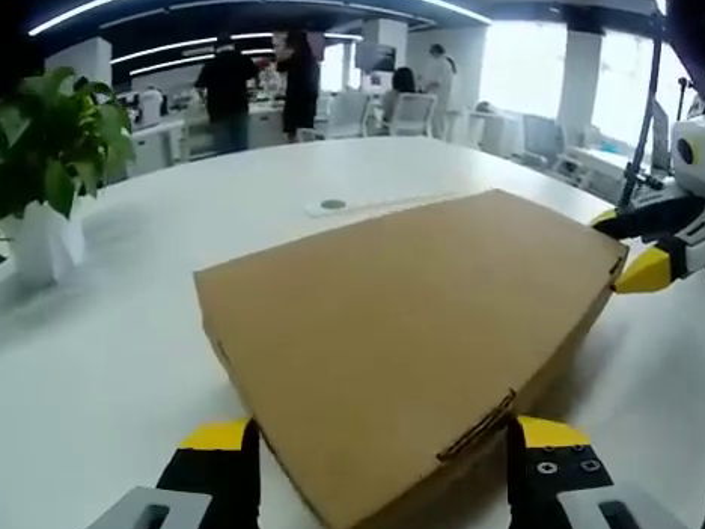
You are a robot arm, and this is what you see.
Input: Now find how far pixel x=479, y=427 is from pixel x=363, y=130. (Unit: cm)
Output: 286.4 centimeters
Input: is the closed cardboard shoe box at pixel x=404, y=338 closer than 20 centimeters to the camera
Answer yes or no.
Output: Yes
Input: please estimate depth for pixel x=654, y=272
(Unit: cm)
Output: 14.3 centimeters
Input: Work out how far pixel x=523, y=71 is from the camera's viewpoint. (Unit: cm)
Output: 398.8 centimeters
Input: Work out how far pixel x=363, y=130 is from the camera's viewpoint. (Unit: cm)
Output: 266.5 centimeters
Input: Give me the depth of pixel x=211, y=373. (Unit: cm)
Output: 21.9 centimeters
